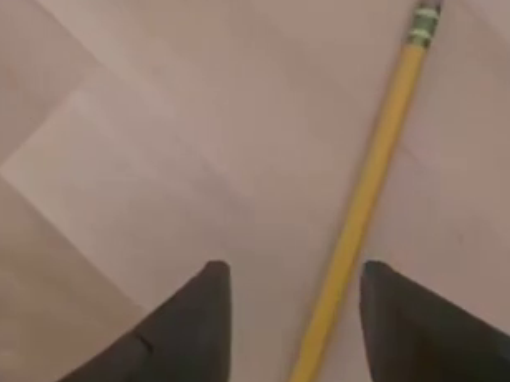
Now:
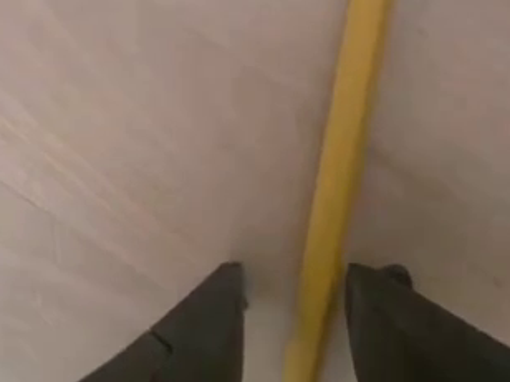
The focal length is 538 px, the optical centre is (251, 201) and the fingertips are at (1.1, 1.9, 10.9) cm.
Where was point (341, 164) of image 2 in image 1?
[376, 171]
